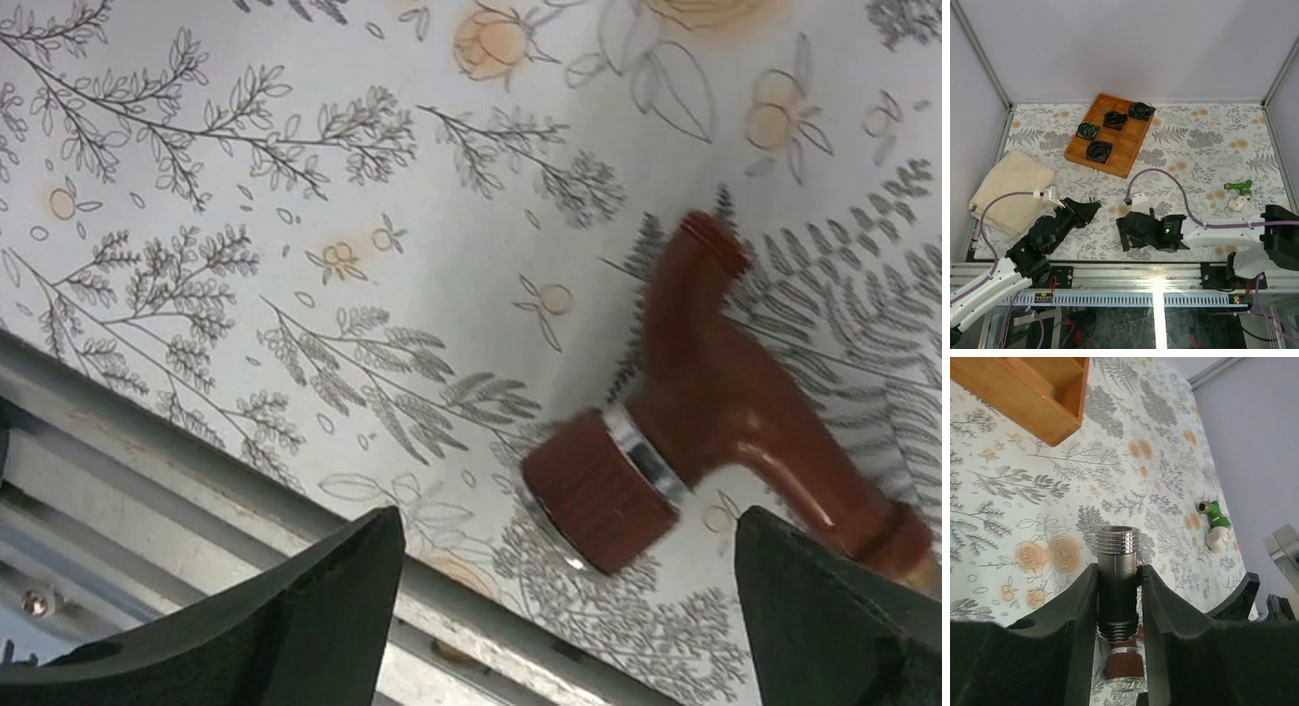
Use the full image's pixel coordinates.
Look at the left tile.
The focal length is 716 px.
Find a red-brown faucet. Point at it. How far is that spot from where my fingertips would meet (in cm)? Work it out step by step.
Where the fingertips would meet: at (566, 526), depth ≈ 14.9 cm
Red-brown faucet: at (728, 420), depth ≈ 16.8 cm
Forward = object depth - fingertip depth = 16.8 - 14.9 = 1.9 cm
Right of the fingertips ≈ 3.8 cm
Down from the fingertips ≈ -2.2 cm
Straight-line distance = sqrt(forward^2 + right^2 + down^2) = sqrt(1.9^2 + 3.8^2 + (-2.2)^2) = 4.8 cm
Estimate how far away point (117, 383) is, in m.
0.229
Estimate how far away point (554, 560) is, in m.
0.209
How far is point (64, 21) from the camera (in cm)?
20.3
